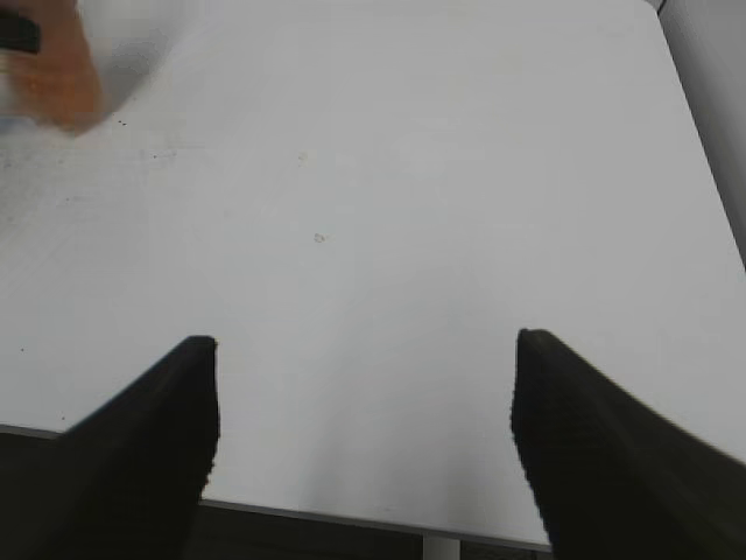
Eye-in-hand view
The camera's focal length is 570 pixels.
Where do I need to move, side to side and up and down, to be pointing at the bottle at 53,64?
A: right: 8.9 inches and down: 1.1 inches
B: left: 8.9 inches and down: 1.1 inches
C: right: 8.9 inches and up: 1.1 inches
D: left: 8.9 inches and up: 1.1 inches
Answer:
D
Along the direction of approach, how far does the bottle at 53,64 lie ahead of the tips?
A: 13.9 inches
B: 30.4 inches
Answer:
A
